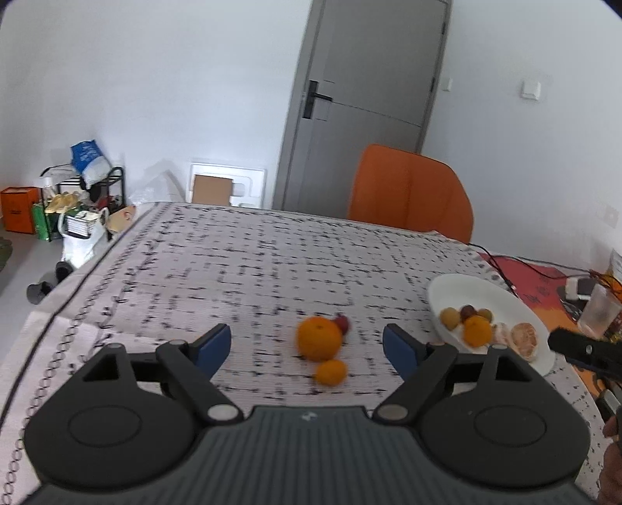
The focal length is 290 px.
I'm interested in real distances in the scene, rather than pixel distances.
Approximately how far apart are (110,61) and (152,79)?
358 millimetres

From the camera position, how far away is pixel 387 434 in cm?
5.2

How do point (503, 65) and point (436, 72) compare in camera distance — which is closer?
point (503, 65)

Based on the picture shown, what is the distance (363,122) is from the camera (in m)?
1.582

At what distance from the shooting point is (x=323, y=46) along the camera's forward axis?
1321 millimetres

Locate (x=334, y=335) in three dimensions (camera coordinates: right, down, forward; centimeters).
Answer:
(2.2, 6.7, 25.0)

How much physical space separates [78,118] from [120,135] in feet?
1.260

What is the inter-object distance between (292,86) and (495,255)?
1385mm

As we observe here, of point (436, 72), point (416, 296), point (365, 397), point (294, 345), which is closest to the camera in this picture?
point (365, 397)

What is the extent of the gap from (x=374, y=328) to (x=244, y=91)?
1.575m

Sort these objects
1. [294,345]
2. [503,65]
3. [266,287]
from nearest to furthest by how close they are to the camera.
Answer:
[294,345] → [266,287] → [503,65]

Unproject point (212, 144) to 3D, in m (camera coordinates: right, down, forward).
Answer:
(-0.569, -0.678, 1.545)

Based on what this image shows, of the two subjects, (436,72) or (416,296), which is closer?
(416,296)

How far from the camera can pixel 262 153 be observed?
1.616 meters

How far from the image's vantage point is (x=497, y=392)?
2.29 inches

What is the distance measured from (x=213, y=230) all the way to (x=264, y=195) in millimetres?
1353

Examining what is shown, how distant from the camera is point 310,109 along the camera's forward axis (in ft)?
4.954

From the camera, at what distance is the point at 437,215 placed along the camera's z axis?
876 millimetres

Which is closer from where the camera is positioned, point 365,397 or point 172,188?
point 365,397

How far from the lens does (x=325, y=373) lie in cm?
22.8

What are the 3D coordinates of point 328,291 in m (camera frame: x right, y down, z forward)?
(0.023, 0.038, 0.349)

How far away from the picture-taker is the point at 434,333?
31.5 centimetres

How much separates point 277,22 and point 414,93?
3.072ft
